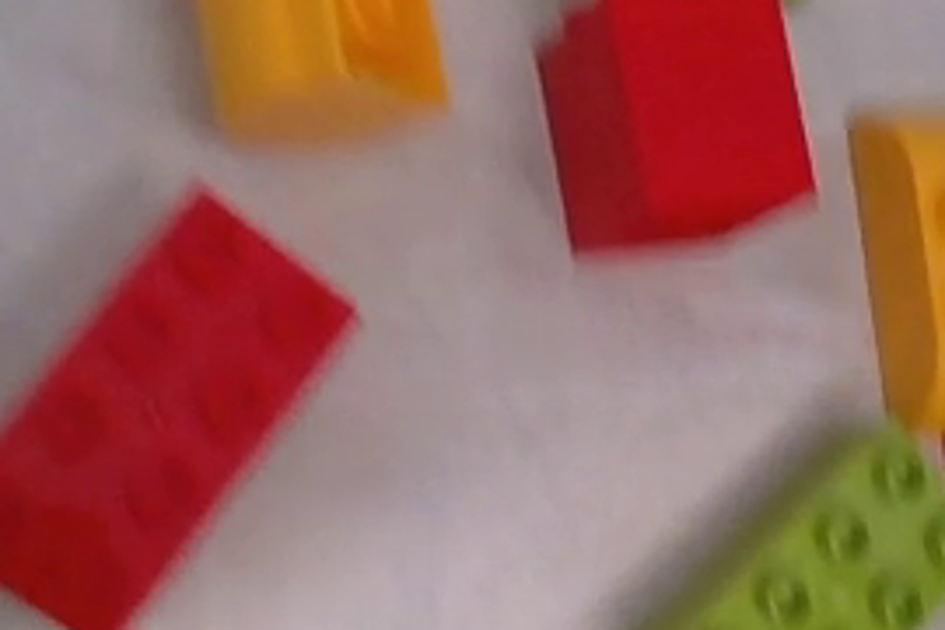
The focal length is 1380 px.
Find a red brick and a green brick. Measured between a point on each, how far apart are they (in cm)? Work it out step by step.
Red brick: at (141, 414), depth ~ 19.6 cm
Green brick: at (810, 603), depth ~ 23.0 cm
Difference across the image ~ 10.6 cm
Depth difference = 23.0 - 19.6 = 3.4 cm
Straight-line distance = sqrt(difference across the image**2 + depth difference**2) = sqrt(10.6**2 + 3.4**2) = 11.1 cm
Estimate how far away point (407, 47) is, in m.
0.214
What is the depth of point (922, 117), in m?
0.259
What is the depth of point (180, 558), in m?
0.197
